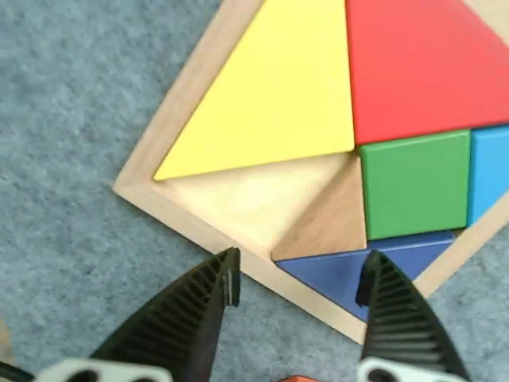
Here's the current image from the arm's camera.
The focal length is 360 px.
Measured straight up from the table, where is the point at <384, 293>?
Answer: 0.043 meters.
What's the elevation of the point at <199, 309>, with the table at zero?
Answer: 0.046 meters.
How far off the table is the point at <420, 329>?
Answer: 0.056 meters.
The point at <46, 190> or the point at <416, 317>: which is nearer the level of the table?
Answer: The point at <46, 190>.
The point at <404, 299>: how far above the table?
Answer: 0.046 meters.
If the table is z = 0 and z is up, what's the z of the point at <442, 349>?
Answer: 0.062 meters.
